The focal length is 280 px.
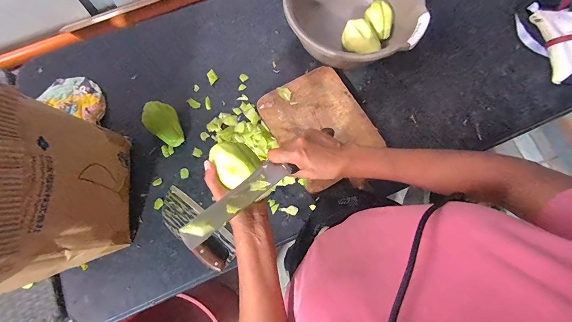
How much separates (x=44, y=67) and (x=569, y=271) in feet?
3.636

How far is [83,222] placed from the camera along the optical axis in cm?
52.2

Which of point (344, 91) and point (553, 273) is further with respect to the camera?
point (344, 91)

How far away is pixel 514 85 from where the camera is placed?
817 millimetres

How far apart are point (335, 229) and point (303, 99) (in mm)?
408

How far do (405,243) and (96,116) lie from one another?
803 mm

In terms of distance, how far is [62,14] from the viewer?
149.0 centimetres

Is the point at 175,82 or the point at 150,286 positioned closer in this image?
the point at 150,286

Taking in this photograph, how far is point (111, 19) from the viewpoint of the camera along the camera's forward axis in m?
1.247

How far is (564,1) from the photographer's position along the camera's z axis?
2.677 feet

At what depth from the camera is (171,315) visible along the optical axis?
1.068 metres

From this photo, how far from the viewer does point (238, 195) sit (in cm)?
39.6

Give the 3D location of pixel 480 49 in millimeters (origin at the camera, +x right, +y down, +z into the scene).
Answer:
(578, -332, 839)

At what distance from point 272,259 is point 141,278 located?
0.424 meters

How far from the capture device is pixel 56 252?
1.584 feet

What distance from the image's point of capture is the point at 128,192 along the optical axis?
2.161ft

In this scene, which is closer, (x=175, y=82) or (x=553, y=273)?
(x=553, y=273)

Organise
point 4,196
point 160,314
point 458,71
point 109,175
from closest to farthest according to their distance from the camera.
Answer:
point 4,196 → point 109,175 → point 458,71 → point 160,314

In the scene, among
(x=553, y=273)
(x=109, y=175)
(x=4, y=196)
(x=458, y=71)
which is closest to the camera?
(x=553, y=273)

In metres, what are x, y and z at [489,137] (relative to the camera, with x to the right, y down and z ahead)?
(0.556, -0.065, 0.768)

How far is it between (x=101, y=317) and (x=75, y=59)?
697 mm

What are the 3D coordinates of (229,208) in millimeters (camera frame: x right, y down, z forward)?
(-76, 64, 378)

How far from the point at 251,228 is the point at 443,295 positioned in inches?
10.08
